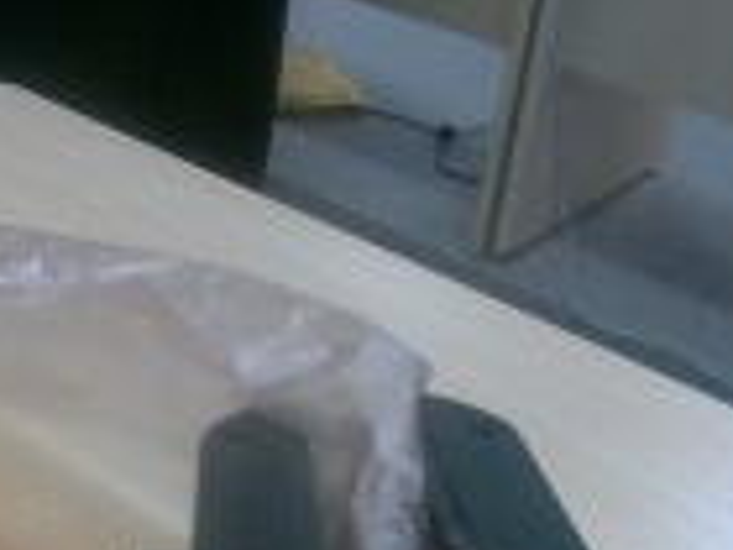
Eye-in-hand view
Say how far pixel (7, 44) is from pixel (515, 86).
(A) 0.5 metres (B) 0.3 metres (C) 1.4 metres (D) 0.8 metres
D
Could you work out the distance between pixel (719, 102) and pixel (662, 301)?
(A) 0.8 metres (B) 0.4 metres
B
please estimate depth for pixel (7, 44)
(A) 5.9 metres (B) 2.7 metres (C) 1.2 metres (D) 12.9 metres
C
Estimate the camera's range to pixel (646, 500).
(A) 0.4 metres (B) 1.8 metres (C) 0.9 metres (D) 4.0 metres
A
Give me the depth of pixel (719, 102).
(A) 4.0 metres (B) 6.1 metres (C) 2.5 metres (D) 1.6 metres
D
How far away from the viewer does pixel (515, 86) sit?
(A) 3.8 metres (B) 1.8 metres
B
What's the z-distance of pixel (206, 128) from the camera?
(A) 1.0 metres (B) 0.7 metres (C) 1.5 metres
C
